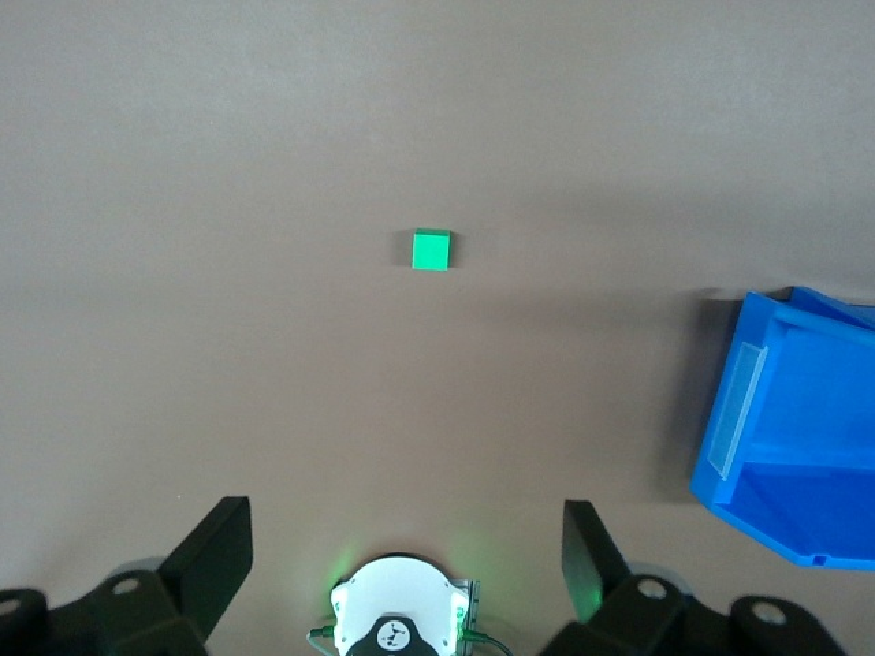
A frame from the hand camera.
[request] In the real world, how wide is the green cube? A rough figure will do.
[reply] roughly 0.03 m
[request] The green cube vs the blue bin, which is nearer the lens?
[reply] The green cube, it seems.
